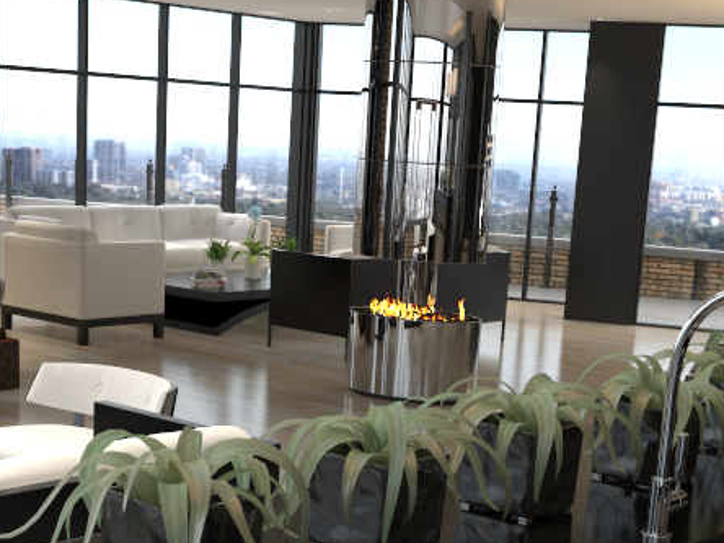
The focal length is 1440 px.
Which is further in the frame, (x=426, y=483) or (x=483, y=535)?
(x=483, y=535)

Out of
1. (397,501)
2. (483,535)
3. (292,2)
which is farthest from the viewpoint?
(292,2)

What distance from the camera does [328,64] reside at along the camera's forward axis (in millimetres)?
15831

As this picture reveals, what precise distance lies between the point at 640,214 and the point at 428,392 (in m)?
5.19

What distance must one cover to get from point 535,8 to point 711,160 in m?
2.23

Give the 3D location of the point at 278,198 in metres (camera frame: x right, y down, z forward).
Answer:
(-0.91, -0.77, 15.74)

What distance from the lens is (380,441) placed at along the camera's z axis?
2.09 meters

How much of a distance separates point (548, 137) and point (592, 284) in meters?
2.02

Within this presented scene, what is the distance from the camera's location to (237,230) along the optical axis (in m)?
14.3

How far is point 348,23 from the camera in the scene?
1567 centimetres

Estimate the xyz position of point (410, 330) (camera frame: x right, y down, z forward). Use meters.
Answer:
(0.30, 0.37, 9.04)

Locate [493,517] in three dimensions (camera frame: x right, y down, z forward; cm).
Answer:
(21, 40, 232)

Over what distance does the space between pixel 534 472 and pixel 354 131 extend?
536 inches

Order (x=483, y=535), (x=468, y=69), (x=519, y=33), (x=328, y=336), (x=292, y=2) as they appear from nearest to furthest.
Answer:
1. (x=483, y=535)
2. (x=468, y=69)
3. (x=328, y=336)
4. (x=292, y=2)
5. (x=519, y=33)

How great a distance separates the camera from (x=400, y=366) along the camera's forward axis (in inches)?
357

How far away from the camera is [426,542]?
2090 millimetres

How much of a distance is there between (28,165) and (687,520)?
11467 mm

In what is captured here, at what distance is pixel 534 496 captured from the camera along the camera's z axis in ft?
7.56

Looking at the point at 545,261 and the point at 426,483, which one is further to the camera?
the point at 545,261

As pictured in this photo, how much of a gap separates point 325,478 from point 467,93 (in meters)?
6.98

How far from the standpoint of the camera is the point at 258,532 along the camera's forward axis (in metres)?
1.80

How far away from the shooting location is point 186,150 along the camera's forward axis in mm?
14660

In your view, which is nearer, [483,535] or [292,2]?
[483,535]
